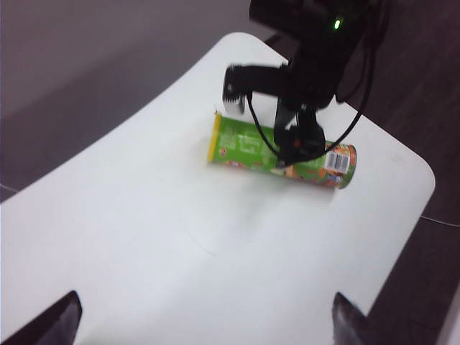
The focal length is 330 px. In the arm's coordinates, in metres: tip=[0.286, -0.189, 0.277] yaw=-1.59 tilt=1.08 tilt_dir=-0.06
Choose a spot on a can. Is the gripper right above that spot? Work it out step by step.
Can: at (251, 144)
Where the gripper would land: below the image
Gap right in the image: about 0.052 m
Gap up in the image: about 0.256 m
Image right, in the arm's axes = (cos(yaw), sin(yaw)) = (cos(-1.59), sin(-1.59)) = (-0.019, -1.000)
Image up, in the arm's axes = (-sin(yaw), cos(yaw)) = (1.000, -0.019)
Move = gap right * image right + gap up * image up = 0.052 * (-0.019, -1.000) + 0.256 * (1.000, -0.019) = (0.255, -0.057) m
New position = tip + move = (0.286, -0.189) + (0.255, -0.057) = (0.541, -0.246) m
Distance to move = sqrt(0.255^2 + (-0.057)^2) = 0.261 m
Lined up (within 0.02 m)? 0.261 >= 0.02, so no
